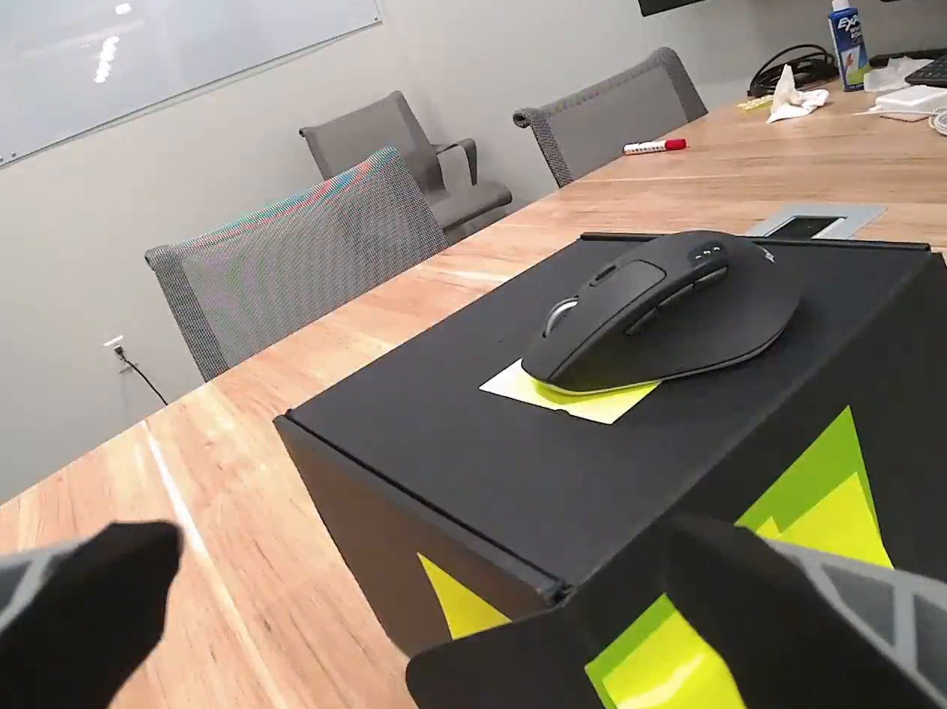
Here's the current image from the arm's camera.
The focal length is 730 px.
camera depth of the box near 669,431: 0.234m
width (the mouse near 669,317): 0.054m
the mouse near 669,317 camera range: 0.268m
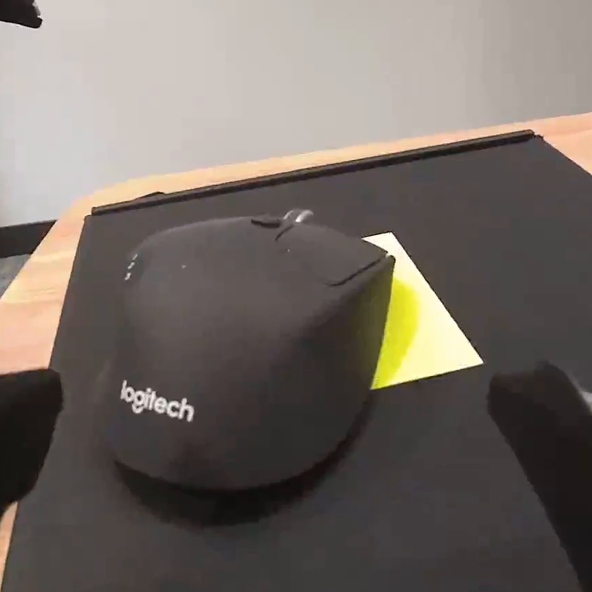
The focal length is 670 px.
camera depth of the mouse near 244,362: 0.145m
